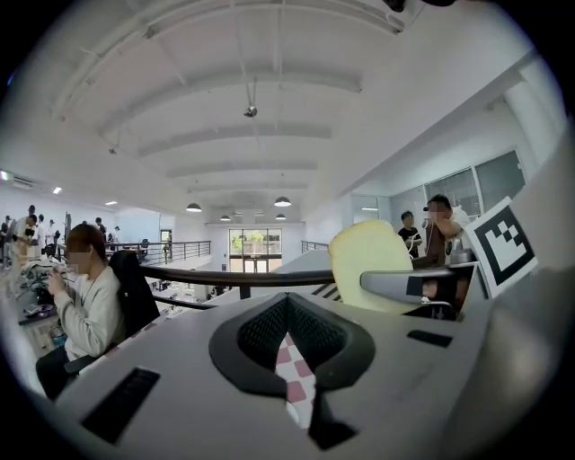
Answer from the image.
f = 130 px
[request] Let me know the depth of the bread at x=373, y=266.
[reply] It's 16.7 centimeters away.
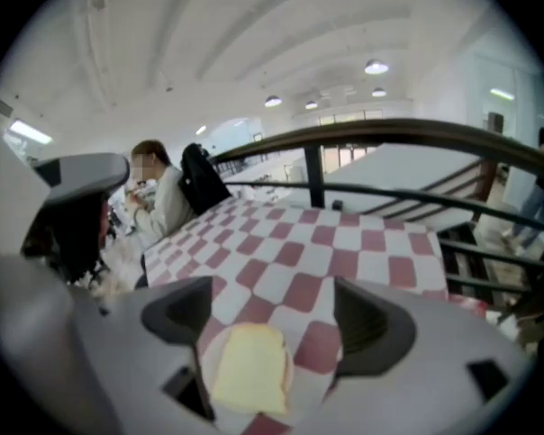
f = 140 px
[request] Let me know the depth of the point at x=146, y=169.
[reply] It's 59.6 centimeters away.
